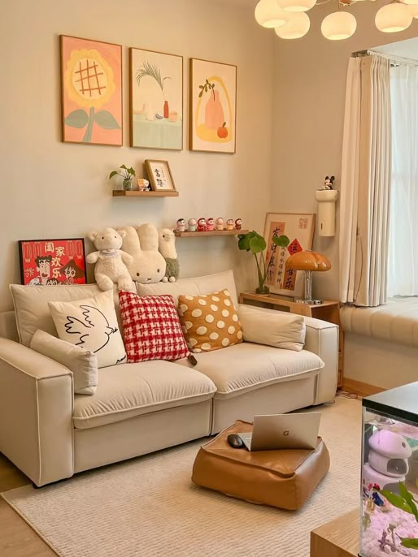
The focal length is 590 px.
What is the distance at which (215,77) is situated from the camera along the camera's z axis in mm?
4229

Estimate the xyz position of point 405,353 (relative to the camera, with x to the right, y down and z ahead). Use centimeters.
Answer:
(125, 48, 385)

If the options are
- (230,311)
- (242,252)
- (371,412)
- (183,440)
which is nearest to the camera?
(371,412)

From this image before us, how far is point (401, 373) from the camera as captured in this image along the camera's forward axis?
3.89 metres

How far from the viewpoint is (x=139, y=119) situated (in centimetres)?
384

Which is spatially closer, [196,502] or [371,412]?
[371,412]

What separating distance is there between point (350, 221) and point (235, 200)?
3.02 feet

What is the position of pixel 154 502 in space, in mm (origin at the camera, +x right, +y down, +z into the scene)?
(-237, 975, 2610)

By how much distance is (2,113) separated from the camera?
10.8 feet

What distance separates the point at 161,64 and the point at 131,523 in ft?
9.34

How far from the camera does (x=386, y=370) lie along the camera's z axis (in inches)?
156

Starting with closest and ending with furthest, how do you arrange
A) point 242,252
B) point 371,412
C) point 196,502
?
point 371,412 < point 196,502 < point 242,252

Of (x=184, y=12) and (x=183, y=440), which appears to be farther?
(x=184, y=12)

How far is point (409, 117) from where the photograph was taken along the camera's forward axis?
13.8 ft

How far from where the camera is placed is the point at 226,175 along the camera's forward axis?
14.5 ft

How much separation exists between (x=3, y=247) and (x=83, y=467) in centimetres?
136

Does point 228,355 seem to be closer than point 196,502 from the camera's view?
No

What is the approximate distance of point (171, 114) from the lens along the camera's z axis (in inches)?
158

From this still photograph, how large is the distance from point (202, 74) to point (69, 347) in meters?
2.30

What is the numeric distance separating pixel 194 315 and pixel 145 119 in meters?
1.34

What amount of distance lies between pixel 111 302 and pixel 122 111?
4.21 feet

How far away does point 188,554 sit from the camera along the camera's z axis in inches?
88.7

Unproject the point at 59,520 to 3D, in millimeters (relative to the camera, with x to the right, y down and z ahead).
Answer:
(-614, 993, 2447)
